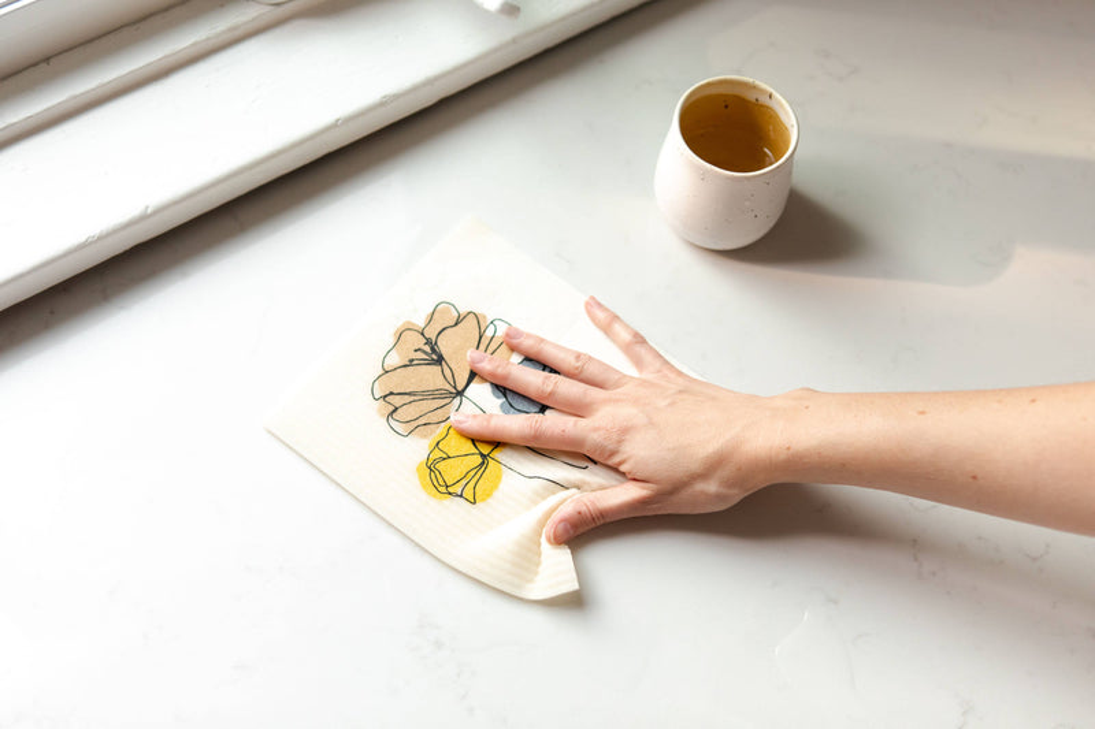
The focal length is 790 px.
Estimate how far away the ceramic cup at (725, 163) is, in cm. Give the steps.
Opposite edges: (725, 76), (725, 251)
Physical size ≈ 14.0 cm
Size in the image = 251 − 76 = 175 px
Depth = focal length × physical size ÷ size in the image = 790 × 14.0 ÷ 175 = 63.2 cm
